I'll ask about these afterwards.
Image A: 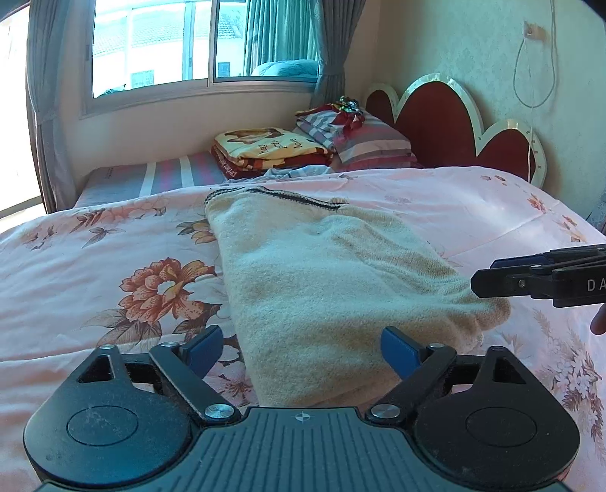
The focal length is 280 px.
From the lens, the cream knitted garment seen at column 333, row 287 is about 20.2 cm away.
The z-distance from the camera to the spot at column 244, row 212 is 28.7 cm.
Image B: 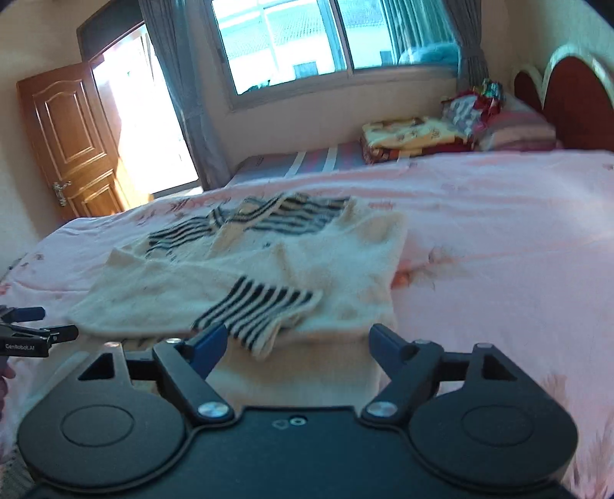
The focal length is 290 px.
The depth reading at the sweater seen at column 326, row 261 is 26.4 cm.
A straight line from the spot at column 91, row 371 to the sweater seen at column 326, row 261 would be 22.0 cm long.
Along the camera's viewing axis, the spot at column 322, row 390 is 17.1 cm out.
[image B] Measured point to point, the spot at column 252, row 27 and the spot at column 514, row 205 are 200.6 cm apart.
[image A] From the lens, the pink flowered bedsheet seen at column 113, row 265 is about 26.5 cm away.
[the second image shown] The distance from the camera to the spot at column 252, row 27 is 143.8 cm.
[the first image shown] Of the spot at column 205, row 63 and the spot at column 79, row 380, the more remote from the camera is the spot at column 205, row 63.
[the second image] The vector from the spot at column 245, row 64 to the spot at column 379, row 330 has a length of 208.1 cm.
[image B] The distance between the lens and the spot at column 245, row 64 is 160.8 cm.
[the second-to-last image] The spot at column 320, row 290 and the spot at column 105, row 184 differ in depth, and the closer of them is the spot at column 320, row 290.
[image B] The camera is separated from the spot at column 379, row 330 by 12.4 cm.
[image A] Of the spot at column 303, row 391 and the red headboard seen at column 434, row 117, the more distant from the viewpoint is the red headboard seen at column 434, row 117.
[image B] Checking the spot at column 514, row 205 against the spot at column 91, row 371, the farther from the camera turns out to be the spot at column 514, row 205.
